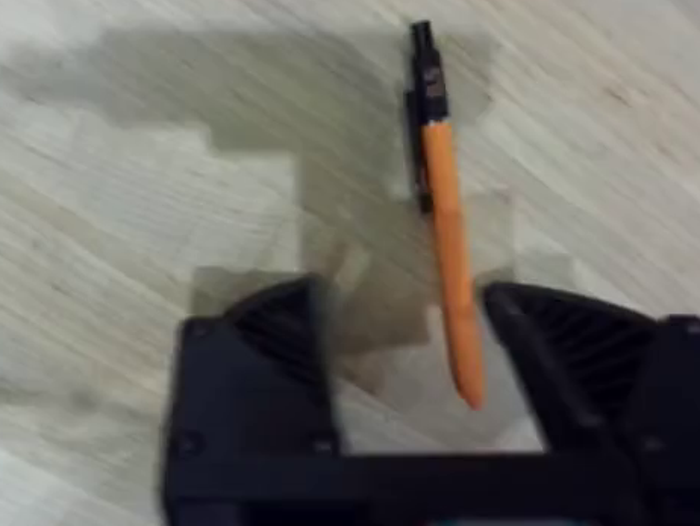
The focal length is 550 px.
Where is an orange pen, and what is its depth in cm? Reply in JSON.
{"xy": [435, 161], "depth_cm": 19.6}
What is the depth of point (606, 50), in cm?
20.4
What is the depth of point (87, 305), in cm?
19.9
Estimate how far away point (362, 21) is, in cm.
19.1
